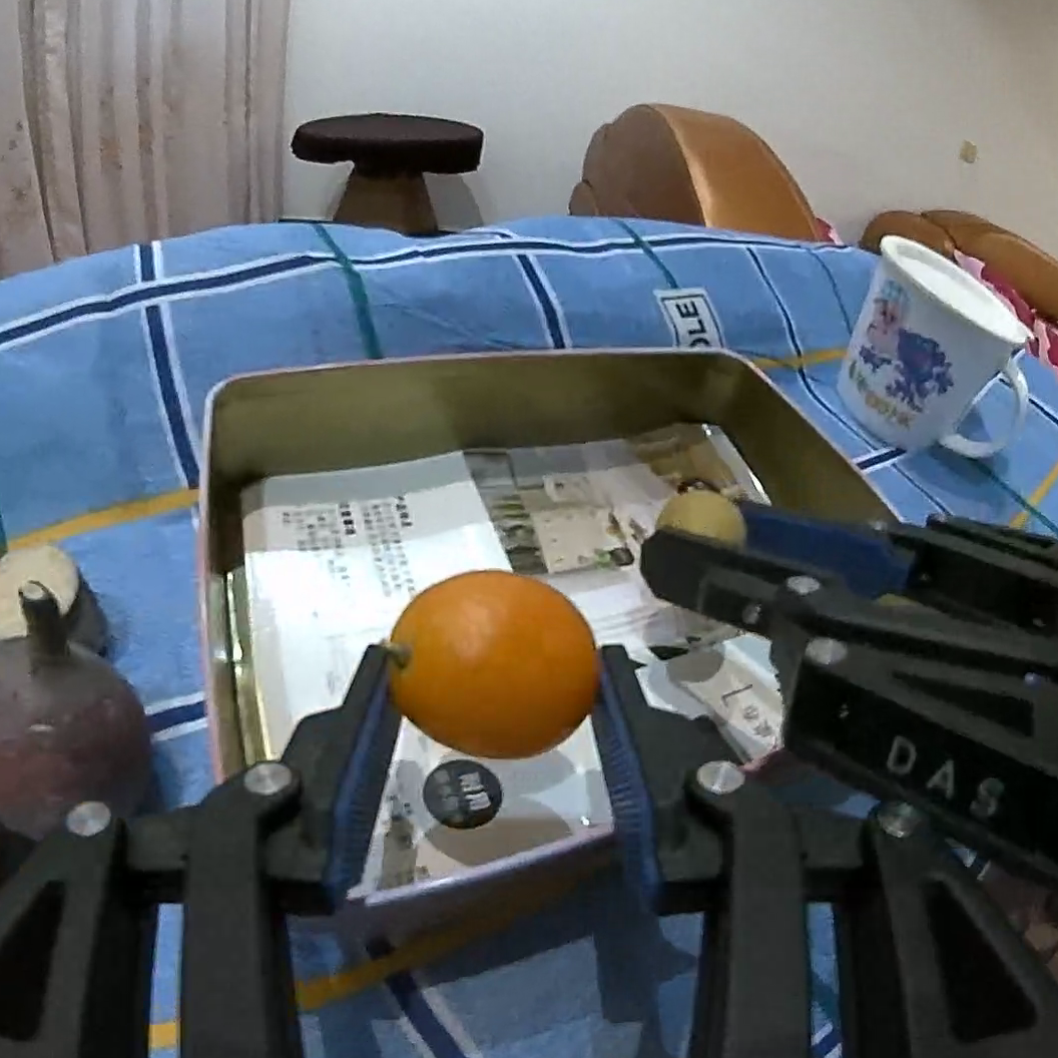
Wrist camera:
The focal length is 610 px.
<question>Could a parallel gripper set to 0.7 inches close around the orange @ [492, 656]? Return JSON.</question>
<answer>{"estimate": false}</answer>
<question>Compare the white mug with the cloth @ [559, 1018]: which one is closer to the camera? Return JSON.</question>
<answer>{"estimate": "cloth"}</answer>
<question>Distance, the white mug @ [932, 340] to the orange @ [492, 656], in inches? No need to be exact. Return JSON.</question>
<answer>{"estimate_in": 11}</answer>
